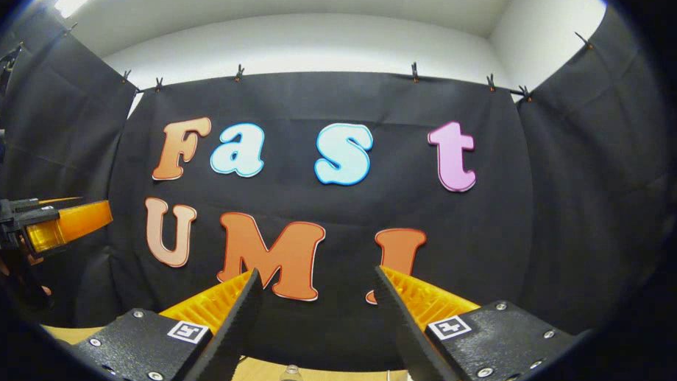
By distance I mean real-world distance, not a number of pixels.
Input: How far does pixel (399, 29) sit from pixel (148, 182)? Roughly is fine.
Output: 85 inches
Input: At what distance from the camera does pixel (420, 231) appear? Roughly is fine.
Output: 27 inches
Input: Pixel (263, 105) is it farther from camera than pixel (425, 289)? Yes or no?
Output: Yes
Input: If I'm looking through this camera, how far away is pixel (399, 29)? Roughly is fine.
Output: 59 inches
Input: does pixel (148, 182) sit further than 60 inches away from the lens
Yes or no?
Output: No
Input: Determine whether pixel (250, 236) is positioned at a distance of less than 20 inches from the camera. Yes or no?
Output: No
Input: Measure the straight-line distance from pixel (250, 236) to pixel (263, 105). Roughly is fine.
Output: 22 inches
